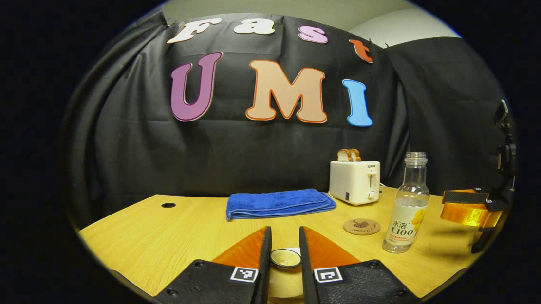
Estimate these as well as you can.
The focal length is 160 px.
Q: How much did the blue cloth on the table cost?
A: The photo can't show what the blue cloth cost, so I can't tell.
Q: In this image, is the white toaster @ (355,182) over 0.2 metres away from the camera?
A: Yes.
Q: How far does the bottle @ (406,210) lie from the point of view of this shot in m? Digits only.
A: 0.139
Q: i need the depth for the folded blue towel @ (279,202)
Answer in m. Digits only.
A: 0.469
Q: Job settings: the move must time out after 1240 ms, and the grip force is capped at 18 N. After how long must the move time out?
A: 1240 ms
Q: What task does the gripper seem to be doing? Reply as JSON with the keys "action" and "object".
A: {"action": "holding or reaching for", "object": "small round cap-like item between the fingers"}
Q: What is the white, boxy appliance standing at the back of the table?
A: It is a toaster.
